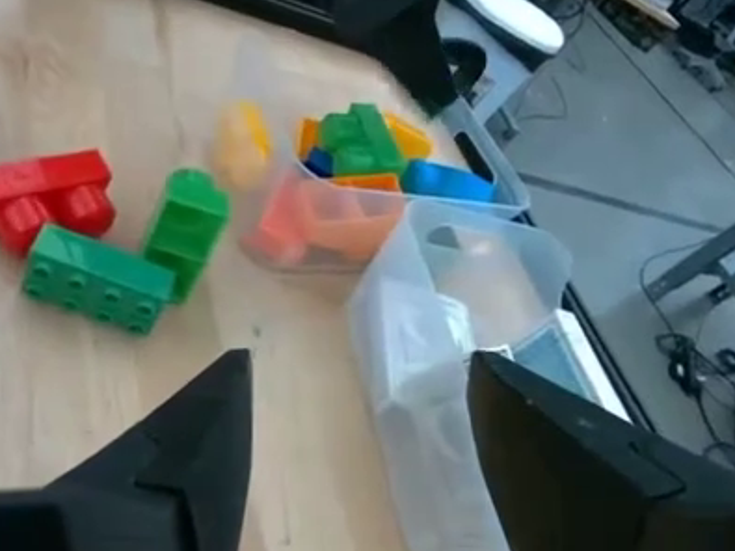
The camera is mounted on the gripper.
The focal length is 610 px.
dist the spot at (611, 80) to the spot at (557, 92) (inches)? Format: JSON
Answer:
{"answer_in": 41.5}
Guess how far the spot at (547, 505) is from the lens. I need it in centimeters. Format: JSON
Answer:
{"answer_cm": 8.2}
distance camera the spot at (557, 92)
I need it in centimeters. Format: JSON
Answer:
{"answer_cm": 379.0}
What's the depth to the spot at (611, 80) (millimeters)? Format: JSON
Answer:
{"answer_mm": 4582}
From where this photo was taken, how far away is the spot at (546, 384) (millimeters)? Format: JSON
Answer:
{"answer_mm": 94}
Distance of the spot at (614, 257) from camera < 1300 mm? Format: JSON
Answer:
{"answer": false}
